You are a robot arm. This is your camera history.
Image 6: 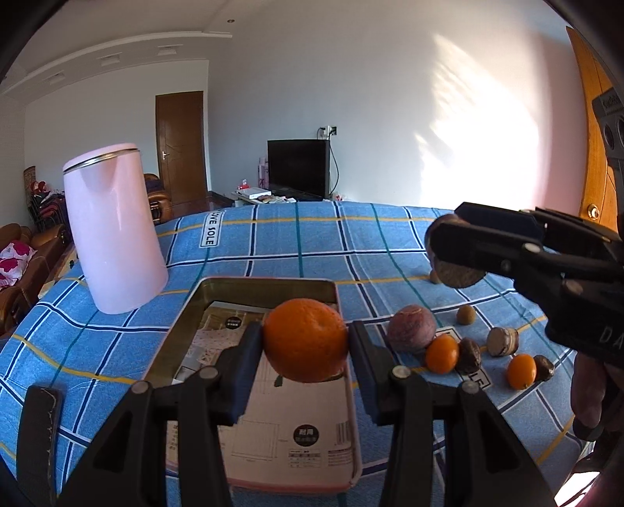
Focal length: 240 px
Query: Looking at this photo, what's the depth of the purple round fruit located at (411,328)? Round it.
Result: 19 cm
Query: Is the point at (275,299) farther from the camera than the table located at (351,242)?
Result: Nope
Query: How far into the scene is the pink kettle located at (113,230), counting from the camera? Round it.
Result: 22 cm
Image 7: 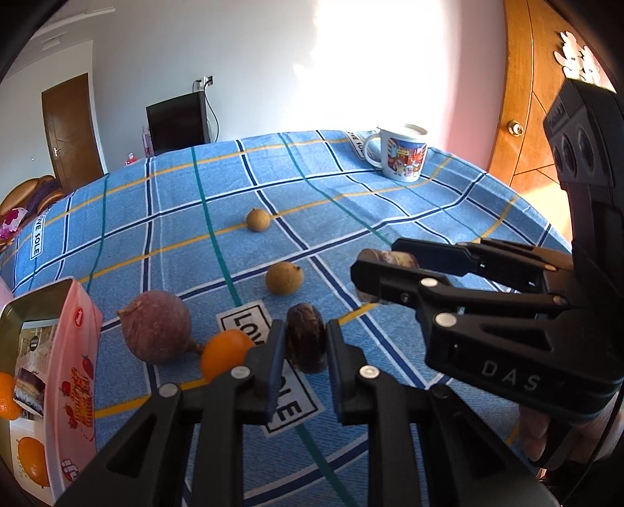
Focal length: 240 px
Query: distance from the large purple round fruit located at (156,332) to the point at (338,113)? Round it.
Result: 122 cm
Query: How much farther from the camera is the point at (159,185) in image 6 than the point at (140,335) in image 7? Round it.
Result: 275 cm
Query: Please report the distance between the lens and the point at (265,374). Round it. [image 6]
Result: 19 cm
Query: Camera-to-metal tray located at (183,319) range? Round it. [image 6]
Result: 21 cm
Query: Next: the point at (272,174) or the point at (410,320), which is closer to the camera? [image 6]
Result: The point at (410,320)
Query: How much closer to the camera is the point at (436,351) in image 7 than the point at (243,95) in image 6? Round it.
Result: 227 cm
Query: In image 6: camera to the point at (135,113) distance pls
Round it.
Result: 249 cm
